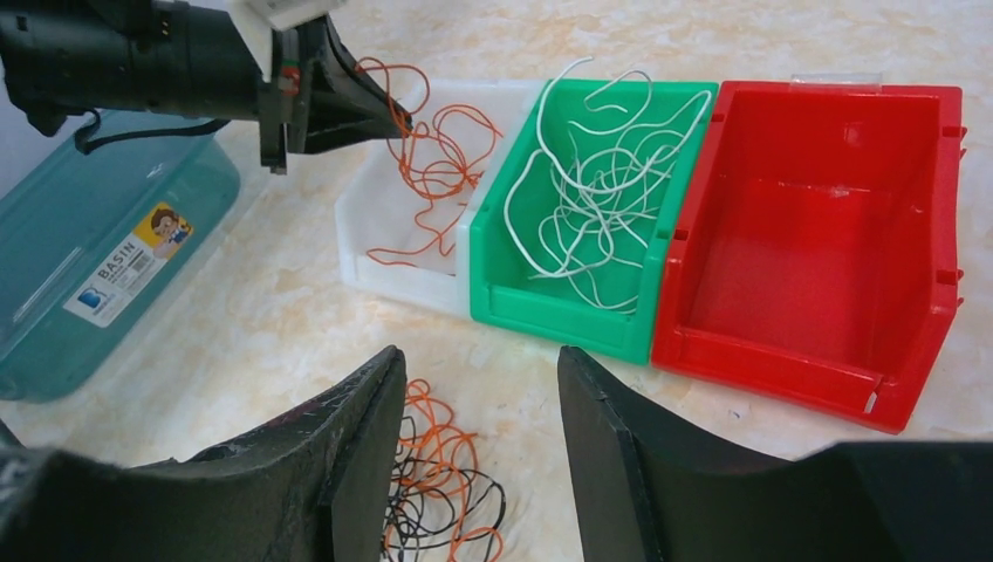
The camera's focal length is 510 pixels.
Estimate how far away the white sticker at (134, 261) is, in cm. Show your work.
Physical size ≈ 12.3 cm
Endpoints: (83, 318), (177, 216)
Size in the image = √((177 - 83)² + (318 - 216)²) = 139 px
Depth = focal length × physical size / size in the image = 510 × 12.3 / 139 = 45.1 cm
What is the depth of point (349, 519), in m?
0.089
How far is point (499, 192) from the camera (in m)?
0.331
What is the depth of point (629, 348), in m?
0.292
